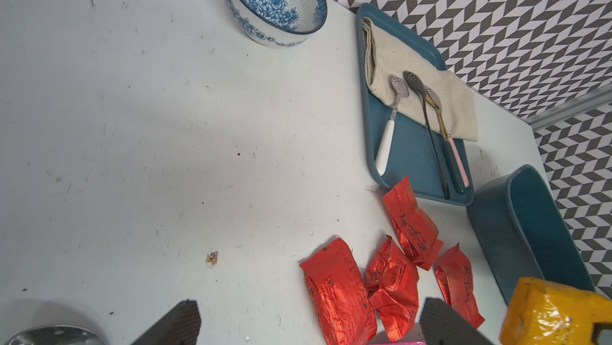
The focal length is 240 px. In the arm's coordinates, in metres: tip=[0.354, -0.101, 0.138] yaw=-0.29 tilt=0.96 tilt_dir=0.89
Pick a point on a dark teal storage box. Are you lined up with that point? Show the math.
Dark teal storage box: pixel (525, 240)
Where the gripper would land if lowered straight down: (218, 282)
Error right in the image ~ 0.404 m
Error up in the image ~ 0.043 m
Image right, in the arm's axes = (cos(yaw), sin(yaw)) = (cos(-0.29), sin(-0.29)) = (0.958, -0.286)
Image up, in the arm's axes = (-sin(yaw), cos(yaw)) = (0.286, 0.958)
Move = error right * image right + error up * image up = 0.404 * (0.958, -0.286) + 0.043 * (0.286, 0.958) = (0.399, -0.074) m
Goal = tip + move = (0.354, -0.101) + (0.399, -0.074) = (0.753, -0.175) m
Distance to move = sqrt(0.399**2 + (-0.074)**2) = 0.406 m
Lined up (within 0.02 m)? 0.406 >= 0.02, so no
